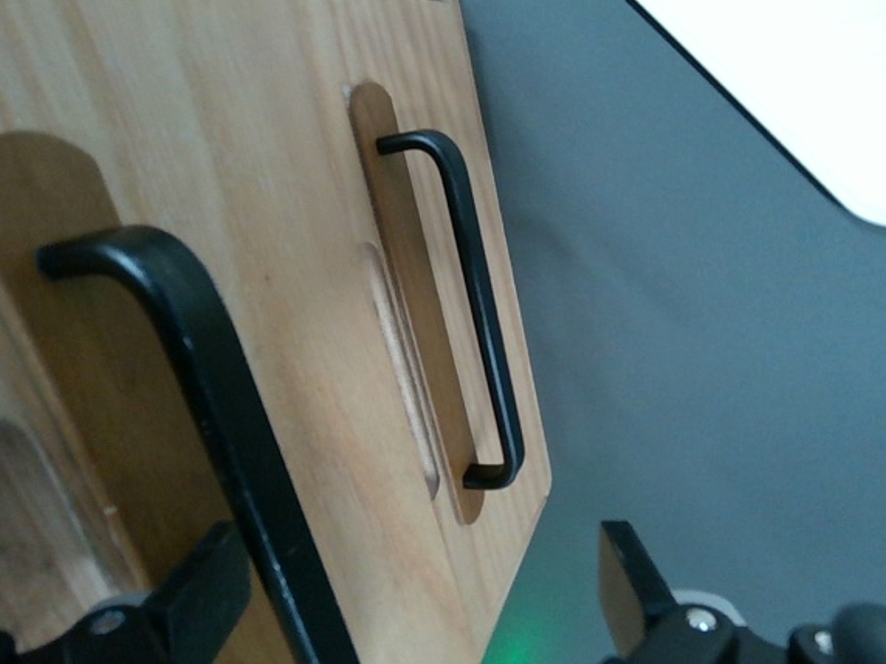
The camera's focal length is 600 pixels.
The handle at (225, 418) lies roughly 64 mm from the fingertips.
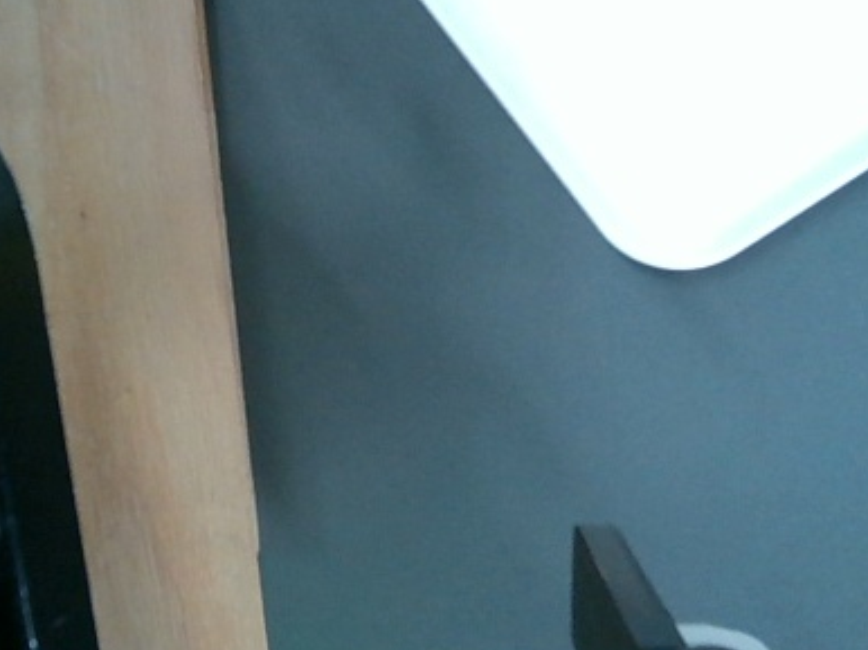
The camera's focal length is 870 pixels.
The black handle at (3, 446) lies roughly 62 mm from the fingertips.
